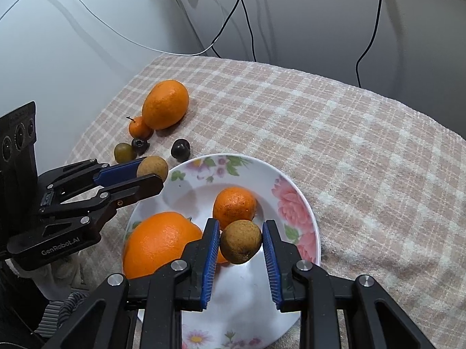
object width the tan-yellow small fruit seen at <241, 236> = 2.3 centimeters
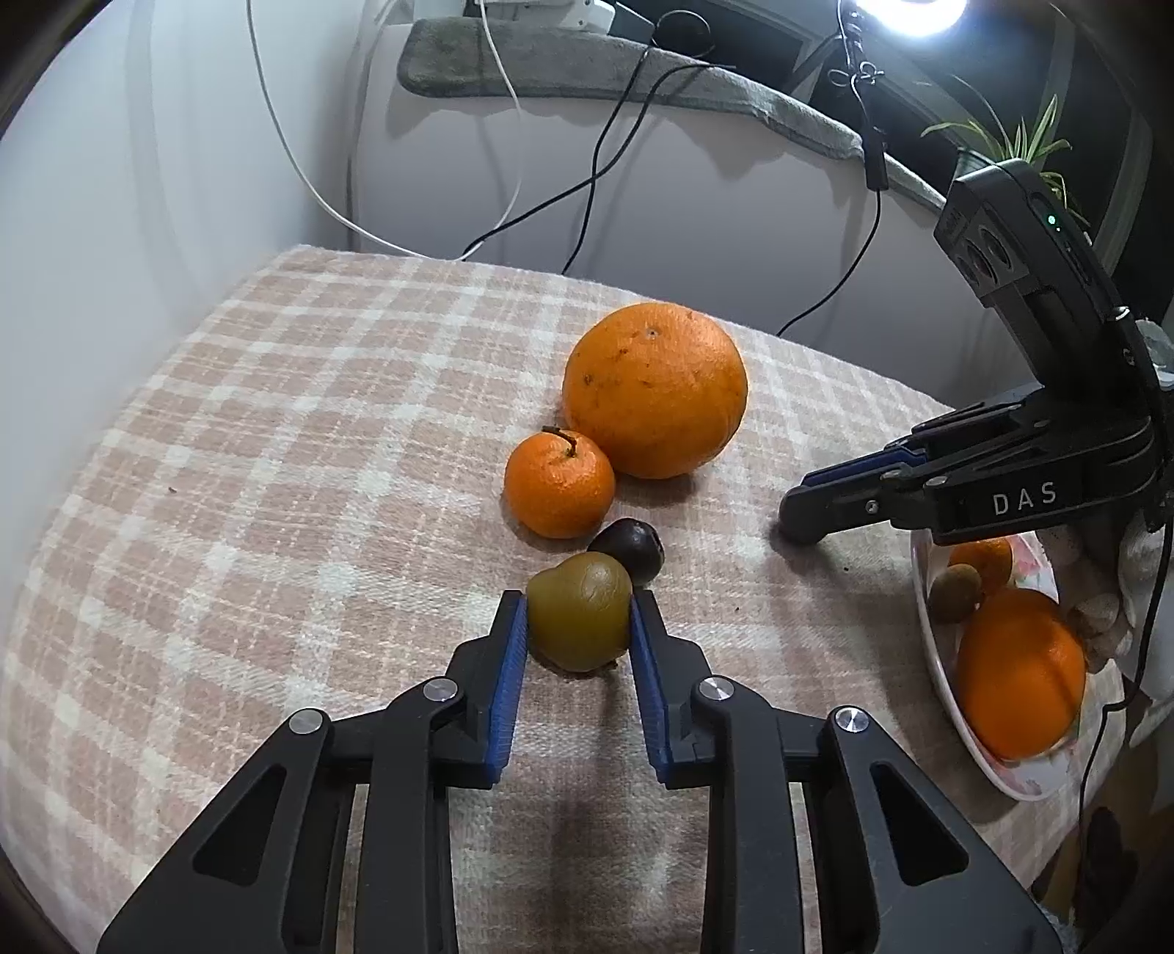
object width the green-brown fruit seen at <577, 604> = 2.7 centimeters
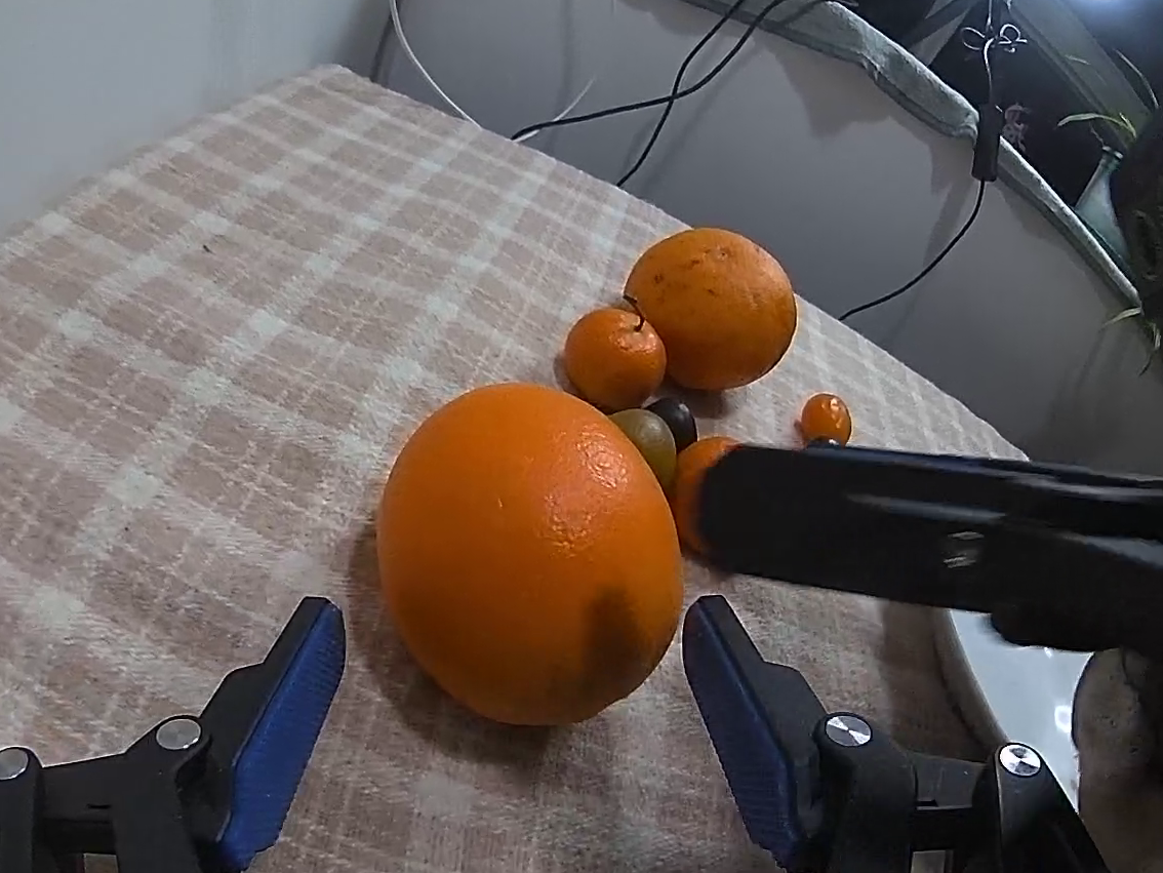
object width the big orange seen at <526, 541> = 5.9 centimeters
